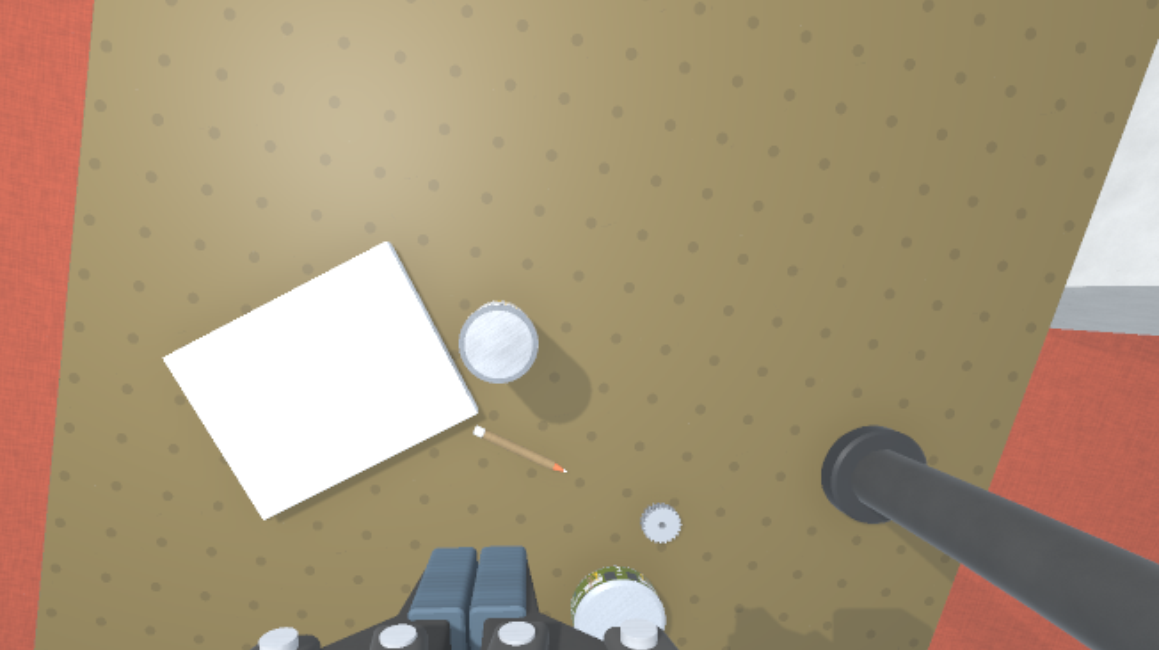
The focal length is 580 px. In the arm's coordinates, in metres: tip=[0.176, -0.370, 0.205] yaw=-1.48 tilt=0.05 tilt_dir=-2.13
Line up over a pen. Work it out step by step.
Pen: at (516, 448)
Going straight down, the gripper lands at: (496, 378)
Offset right in the image ≈ 0.013 m
Offset up in the image ≈ -0.084 m
Image right, in the arm's axes = (cos(yaw), sin(yaw)) = (cos(-1.48), sin(-1.48)) = (0.091, -0.996)
Image up, in the arm's axes = (-sin(yaw), cos(yaw)) = (0.996, 0.091)
Move = offset right × image right + offset up × image up = 0.013 × (0.091, -0.996) + (-0.084) × (0.996, 0.091) = (-0.082, -0.021) m
Target = tip + move = (0.176, -0.370) + (-0.082, -0.021) = (0.094, -0.391) m
Distance to move = √((-0.082)² + (-0.021)²) = 0.085 m
Lined up to begin with (within 0.02 m)? 0.085 ≥ 0.02, so no
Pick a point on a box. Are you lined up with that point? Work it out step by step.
Box: at (324, 380)
Going straight down, the gripper lands at: (496, 378)
Offset right in the image ≈ -0.149 m
Offset up in the image ≈ -0.013 m
Image right, in the arm's axes = (cos(yaw), sin(yaw)) = (cos(-1.48), sin(-1.48)) = (0.091, -0.996)
Image up, in the arm's axes = (-sin(yaw), cos(yaw)) = (0.996, 0.091)
Move = offset right × image right + offset up × image up = -0.149 × (0.091, -0.996) + (-0.013) × (0.996, 0.091) = (-0.027, 0.147) m
Target = tip + move = (0.176, -0.370) + (-0.027, 0.147) = (0.149, -0.223) m
Distance to move = √((-0.027)² + 0.147²) = 0.149 m
Lined up (within 0.02 m)? 0.149 ≥ 0.02, so no
